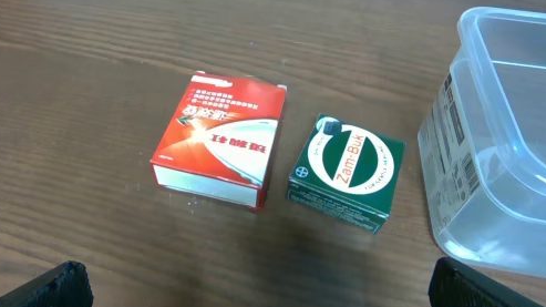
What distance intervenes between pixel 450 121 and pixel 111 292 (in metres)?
0.217

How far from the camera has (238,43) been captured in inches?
13.40

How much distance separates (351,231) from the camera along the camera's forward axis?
0.234 m

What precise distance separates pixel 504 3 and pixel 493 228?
0.355 meters

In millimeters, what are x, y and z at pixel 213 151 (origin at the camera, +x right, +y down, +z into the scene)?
(-38, -1, 225)

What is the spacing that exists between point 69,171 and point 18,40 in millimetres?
170

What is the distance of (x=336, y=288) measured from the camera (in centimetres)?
21.1

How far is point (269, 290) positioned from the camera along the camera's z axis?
0.206 meters

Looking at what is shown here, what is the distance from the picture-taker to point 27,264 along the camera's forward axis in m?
0.200

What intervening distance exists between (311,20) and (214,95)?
176 millimetres

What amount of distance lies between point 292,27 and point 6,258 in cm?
30.7

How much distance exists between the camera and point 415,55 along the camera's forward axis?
1.155 ft

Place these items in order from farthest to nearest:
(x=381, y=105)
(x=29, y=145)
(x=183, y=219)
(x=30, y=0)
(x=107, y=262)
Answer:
(x=30, y=0) → (x=381, y=105) → (x=29, y=145) → (x=183, y=219) → (x=107, y=262)

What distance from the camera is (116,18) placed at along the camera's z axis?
1.148 feet

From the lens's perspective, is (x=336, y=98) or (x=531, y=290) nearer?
(x=531, y=290)

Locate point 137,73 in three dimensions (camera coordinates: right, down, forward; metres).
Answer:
(-0.117, -0.069, 0.304)

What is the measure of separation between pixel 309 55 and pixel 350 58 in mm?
39

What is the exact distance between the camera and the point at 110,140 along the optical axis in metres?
0.259

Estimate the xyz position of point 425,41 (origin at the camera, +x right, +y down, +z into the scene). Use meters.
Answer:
(0.153, -0.113, 0.369)

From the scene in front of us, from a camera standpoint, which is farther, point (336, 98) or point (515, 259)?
point (336, 98)

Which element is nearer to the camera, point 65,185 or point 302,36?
point 65,185

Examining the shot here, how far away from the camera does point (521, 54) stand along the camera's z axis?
0.229 meters

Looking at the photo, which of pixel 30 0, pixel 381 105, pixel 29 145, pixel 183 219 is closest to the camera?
pixel 183 219
